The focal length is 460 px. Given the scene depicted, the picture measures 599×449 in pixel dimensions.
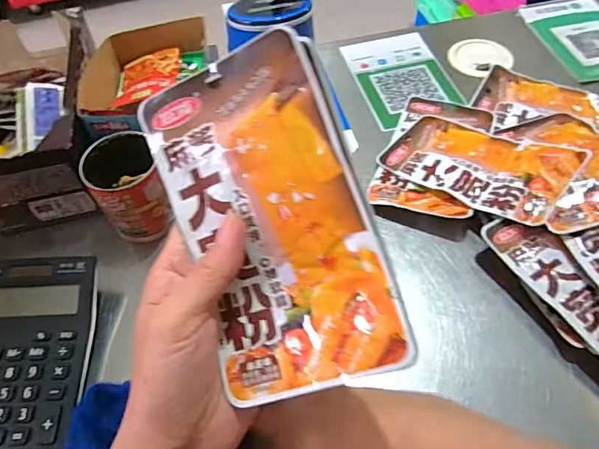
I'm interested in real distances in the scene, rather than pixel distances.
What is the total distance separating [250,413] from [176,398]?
43 mm

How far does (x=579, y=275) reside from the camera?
34.0 centimetres

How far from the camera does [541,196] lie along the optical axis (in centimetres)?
36.9

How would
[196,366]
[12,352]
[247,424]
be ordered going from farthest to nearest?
[12,352], [247,424], [196,366]

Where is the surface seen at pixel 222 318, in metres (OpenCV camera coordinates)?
(-0.038, 0.046, 0.223)

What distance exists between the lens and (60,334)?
1.083ft

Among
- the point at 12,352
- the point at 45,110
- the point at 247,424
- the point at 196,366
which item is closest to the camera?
the point at 196,366

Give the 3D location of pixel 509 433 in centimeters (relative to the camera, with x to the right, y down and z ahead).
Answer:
(10.8, 10.8, 24.6)

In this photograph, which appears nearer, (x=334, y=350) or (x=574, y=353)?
(x=334, y=350)

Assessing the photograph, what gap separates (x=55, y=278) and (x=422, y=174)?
1.043 ft

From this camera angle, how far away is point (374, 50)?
1.789ft

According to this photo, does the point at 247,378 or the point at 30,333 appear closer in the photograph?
the point at 247,378

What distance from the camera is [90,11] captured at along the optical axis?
77.32 inches

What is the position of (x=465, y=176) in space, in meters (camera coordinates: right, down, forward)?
(0.143, -0.041, 0.407)

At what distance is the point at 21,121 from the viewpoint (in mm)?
403

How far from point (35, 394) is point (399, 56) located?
487 mm

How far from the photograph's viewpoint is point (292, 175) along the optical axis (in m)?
0.206

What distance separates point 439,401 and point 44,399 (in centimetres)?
25.7

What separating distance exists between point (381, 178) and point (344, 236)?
0.750 ft

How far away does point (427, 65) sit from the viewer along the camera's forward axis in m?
0.527

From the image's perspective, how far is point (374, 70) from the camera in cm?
52.7

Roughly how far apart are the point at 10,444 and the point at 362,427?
0.233 meters

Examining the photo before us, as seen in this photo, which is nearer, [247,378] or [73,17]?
[247,378]
